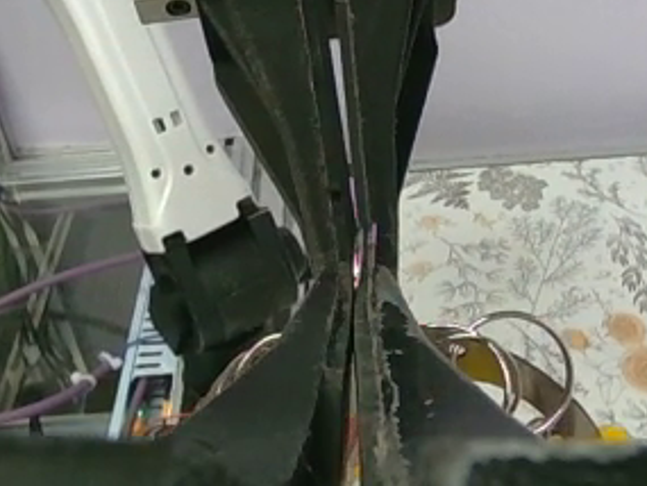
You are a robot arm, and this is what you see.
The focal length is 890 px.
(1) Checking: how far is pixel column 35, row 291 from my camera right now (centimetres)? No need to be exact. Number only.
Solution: 72
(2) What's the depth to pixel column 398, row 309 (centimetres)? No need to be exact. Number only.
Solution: 12
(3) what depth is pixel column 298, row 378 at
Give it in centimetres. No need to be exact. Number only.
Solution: 10
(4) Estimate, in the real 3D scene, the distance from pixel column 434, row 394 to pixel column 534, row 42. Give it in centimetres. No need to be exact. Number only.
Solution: 74
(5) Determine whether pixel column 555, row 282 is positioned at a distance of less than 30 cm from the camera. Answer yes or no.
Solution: no
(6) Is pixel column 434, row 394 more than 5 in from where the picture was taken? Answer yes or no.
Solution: no
